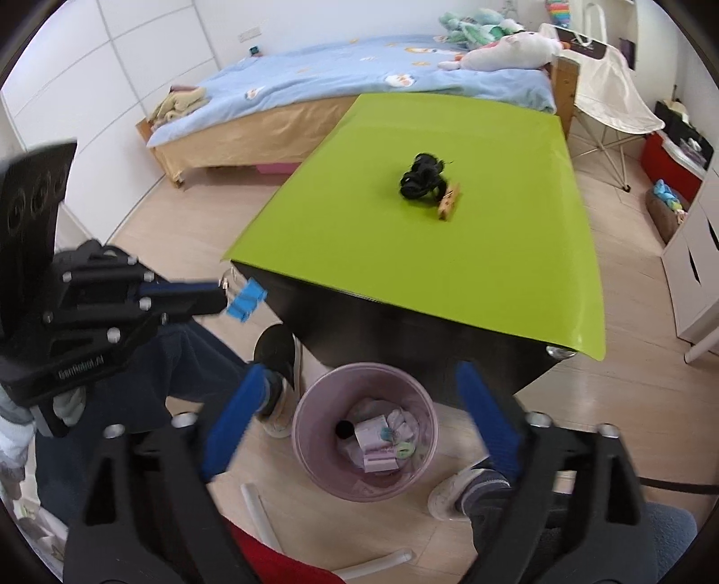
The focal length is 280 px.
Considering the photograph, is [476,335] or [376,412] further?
[376,412]

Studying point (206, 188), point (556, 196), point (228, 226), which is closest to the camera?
point (556, 196)

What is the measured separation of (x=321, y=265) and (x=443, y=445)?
44.8cm

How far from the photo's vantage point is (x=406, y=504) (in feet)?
1.407

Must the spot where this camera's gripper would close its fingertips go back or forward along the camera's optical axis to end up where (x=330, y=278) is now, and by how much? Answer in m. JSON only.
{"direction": "forward", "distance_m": 0.149}

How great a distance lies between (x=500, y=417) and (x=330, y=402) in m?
0.417

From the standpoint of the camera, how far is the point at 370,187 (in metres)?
0.349

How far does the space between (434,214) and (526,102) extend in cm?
49.0

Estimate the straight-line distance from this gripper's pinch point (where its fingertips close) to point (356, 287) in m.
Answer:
0.142

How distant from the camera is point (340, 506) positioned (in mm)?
446

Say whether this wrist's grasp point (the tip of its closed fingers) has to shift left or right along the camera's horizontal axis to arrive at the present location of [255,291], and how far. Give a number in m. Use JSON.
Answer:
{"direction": "left", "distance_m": 0.066}

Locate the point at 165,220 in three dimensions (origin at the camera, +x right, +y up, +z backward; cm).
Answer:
(-107.4, 39.4, -122.6)

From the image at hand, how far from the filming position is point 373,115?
494mm

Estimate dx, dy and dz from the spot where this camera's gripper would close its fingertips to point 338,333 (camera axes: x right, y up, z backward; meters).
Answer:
(-0.030, -0.023, -0.260)

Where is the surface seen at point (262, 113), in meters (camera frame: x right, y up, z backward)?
(-0.330, 0.609, -0.763)

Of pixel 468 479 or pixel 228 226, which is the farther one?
pixel 228 226

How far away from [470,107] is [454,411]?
0.651 meters

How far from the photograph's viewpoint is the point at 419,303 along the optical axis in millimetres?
243

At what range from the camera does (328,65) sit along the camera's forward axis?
35.21 inches

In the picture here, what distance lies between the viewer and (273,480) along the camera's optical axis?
493mm

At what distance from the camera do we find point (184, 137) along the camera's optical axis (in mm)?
964

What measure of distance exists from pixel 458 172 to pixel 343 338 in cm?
28.8

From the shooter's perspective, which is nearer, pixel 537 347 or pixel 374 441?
pixel 537 347

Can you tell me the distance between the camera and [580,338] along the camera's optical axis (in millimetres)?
191

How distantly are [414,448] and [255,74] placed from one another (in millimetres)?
1782

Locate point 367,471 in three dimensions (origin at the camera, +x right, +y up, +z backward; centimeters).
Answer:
(1.7, -34.8, -45.3)

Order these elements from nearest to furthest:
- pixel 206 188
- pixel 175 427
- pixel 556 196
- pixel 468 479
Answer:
pixel 175 427
pixel 556 196
pixel 468 479
pixel 206 188
